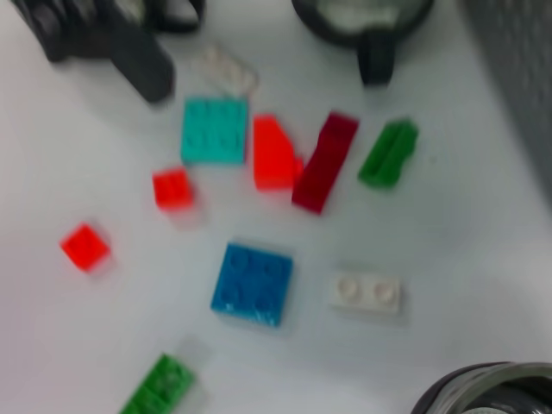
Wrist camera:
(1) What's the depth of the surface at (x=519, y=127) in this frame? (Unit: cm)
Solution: 24
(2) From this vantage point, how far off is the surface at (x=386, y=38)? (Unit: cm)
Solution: 25
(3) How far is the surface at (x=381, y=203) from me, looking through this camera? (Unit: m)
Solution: 0.26
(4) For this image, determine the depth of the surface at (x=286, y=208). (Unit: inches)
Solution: 10
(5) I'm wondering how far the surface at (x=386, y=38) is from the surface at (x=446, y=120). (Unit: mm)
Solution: 53
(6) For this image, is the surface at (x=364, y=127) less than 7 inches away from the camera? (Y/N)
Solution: N.
